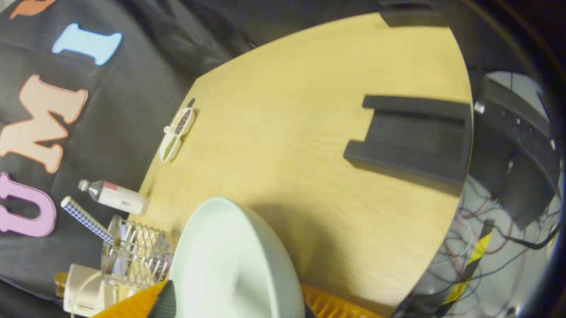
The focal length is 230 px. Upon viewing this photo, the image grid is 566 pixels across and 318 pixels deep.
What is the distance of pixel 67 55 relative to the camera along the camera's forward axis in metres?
0.50

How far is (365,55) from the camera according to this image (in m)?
0.24

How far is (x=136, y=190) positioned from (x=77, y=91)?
0.54 meters

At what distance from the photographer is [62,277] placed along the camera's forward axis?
364 millimetres

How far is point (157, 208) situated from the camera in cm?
43.1

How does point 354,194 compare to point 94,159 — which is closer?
point 354,194

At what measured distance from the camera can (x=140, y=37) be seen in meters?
0.64

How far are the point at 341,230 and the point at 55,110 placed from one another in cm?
98.4

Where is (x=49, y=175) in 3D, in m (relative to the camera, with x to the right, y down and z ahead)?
(-0.869, 0.023, 0.540)

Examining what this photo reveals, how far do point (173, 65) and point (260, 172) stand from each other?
29.62 inches

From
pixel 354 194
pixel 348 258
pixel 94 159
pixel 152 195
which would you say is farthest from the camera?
pixel 94 159

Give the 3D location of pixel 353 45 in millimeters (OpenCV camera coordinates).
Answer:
(100, -173, 260)

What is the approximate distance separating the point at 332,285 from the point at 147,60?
92.9cm

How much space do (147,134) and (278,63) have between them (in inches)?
25.59

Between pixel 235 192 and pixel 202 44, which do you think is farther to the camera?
pixel 202 44

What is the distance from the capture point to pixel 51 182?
545 millimetres

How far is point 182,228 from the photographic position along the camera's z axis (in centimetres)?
31.8

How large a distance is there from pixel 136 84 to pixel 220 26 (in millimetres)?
439

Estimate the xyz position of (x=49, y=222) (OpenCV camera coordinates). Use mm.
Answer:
(-931, 252, 538)

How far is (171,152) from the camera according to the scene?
47.8 centimetres

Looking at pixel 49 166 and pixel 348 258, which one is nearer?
pixel 348 258

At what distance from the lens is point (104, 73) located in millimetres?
621

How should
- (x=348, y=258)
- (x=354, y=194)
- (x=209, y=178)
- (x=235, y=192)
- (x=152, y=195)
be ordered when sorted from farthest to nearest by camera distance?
(x=152, y=195) > (x=209, y=178) > (x=235, y=192) > (x=354, y=194) > (x=348, y=258)
